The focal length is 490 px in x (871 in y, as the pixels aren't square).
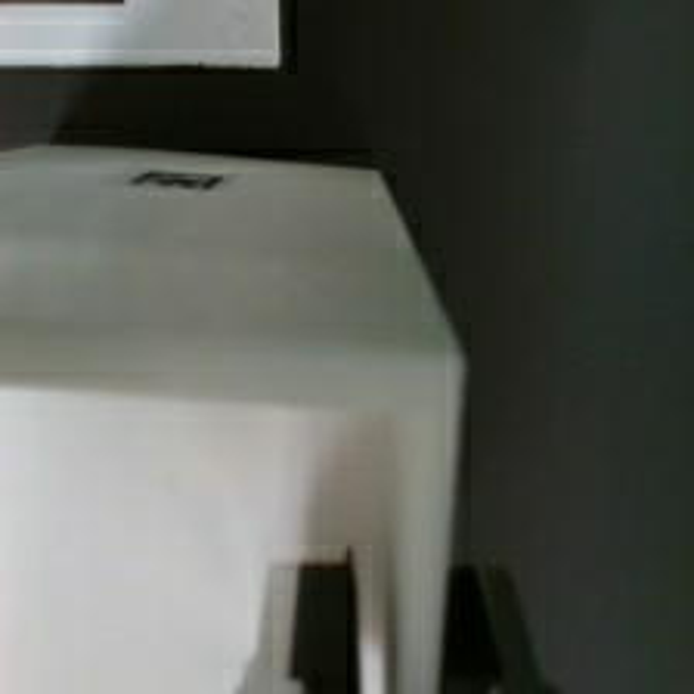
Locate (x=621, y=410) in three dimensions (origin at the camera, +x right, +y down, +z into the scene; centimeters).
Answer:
(10.3, 1.5, 18.9)

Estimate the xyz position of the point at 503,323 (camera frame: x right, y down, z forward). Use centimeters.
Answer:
(5.6, -0.4, 18.2)

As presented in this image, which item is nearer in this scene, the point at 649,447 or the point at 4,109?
the point at 4,109

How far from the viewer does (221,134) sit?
6.65 inches

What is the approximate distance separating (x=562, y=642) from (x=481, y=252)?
0.101 m

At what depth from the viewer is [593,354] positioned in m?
0.185

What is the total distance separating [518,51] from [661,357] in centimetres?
8.7

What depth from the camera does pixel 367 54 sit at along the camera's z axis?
6.55 inches

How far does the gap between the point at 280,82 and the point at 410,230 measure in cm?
5.4

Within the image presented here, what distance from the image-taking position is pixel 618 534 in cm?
19.7

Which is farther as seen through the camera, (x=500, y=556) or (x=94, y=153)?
(x=500, y=556)

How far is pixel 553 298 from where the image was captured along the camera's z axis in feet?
0.594

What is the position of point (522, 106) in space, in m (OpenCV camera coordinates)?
(0.059, -0.046, 0.170)

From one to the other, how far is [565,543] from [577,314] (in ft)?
0.175

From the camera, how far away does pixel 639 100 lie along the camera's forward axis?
0.171 meters

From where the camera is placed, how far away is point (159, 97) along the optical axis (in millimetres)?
166

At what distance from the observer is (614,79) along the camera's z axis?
17.0cm

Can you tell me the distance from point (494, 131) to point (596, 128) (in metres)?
0.036

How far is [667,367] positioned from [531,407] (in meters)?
0.052

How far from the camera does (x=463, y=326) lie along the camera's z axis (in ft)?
0.598
